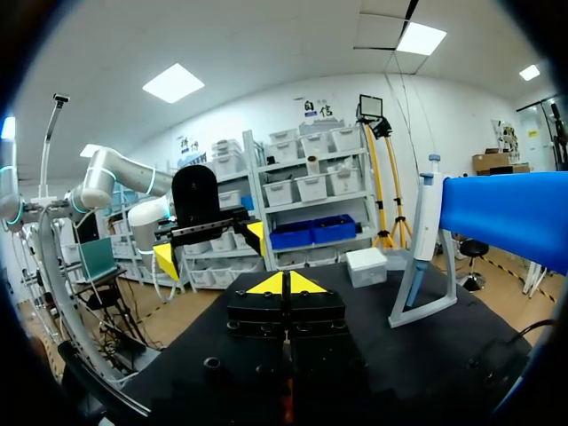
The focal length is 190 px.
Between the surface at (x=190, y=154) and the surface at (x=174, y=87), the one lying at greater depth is the surface at (x=190, y=154).
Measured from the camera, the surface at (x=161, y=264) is 0.15 m away.
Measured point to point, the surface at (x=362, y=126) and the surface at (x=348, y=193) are 0.70 m apart.
